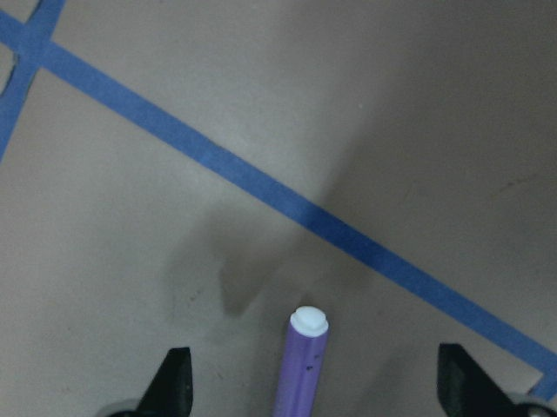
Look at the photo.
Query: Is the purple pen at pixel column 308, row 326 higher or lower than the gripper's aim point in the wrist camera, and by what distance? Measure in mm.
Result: up by 13 mm
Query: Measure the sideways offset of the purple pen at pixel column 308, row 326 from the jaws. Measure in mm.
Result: left by 2 mm
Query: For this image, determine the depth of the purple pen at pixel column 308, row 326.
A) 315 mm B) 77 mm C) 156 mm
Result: C
